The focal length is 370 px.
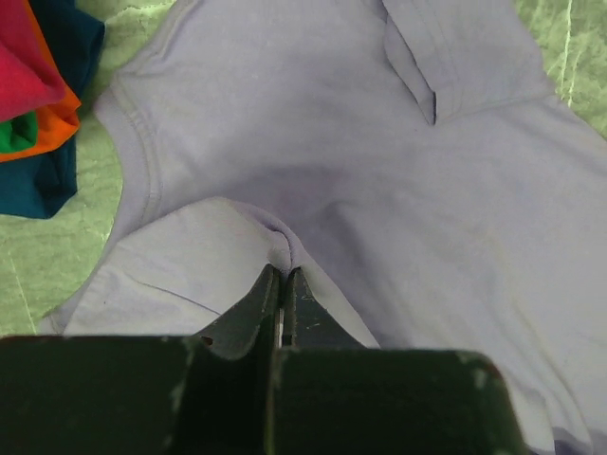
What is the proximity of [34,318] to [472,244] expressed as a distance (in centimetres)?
33.5

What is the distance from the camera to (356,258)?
0.924 feet

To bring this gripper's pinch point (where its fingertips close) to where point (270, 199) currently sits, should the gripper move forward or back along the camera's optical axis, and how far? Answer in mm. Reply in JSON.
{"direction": "forward", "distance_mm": 109}

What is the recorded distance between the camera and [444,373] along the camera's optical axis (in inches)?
1.24

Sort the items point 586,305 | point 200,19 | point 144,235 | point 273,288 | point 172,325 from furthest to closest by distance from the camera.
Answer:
point 586,305
point 172,325
point 144,235
point 200,19
point 273,288

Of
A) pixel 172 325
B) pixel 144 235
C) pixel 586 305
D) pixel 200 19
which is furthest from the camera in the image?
pixel 586 305

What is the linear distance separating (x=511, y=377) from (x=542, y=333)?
51mm

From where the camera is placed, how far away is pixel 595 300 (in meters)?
0.323

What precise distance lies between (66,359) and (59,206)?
0.237m

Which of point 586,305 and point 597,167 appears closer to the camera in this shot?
point 597,167

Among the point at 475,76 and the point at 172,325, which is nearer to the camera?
the point at 475,76

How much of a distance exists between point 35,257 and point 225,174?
145 millimetres

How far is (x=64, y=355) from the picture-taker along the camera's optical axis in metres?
0.033

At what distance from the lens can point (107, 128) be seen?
0.758 ft

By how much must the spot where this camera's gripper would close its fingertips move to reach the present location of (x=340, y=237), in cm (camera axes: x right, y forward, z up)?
(3.4, 12.5, 1.2)

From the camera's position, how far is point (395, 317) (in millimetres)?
303

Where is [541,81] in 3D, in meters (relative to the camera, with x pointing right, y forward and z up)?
(0.164, 0.251, 0.102)

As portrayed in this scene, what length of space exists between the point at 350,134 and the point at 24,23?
0.589ft

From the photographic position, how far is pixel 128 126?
0.763 ft

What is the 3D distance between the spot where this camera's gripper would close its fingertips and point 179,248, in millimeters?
121

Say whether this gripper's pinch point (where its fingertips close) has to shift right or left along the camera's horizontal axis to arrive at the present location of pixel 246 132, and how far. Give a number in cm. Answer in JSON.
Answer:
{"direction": "left", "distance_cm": 3.1}

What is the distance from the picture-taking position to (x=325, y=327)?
0.280 ft

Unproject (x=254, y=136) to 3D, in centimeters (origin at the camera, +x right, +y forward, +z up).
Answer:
(-3.1, 24.3, 6.1)

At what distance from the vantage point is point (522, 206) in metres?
0.283

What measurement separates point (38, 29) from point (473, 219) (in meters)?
0.296

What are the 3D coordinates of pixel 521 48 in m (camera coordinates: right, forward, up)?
(0.145, 0.242, 0.120)
